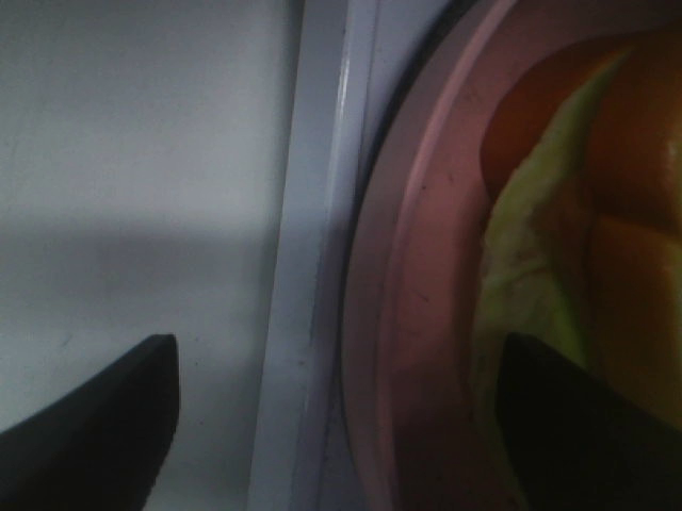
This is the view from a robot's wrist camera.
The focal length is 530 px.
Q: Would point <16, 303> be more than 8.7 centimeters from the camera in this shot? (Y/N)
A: Y
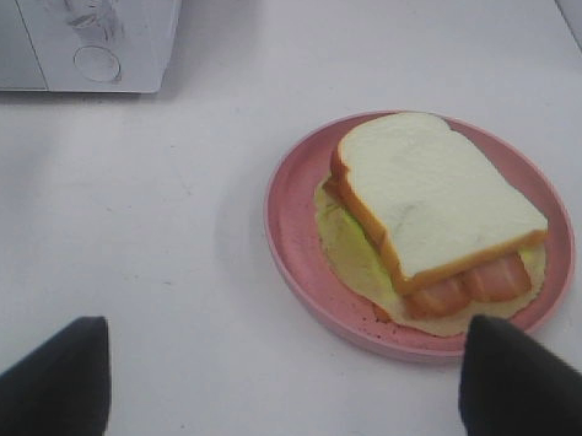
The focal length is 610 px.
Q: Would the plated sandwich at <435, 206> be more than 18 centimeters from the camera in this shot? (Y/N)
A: Y
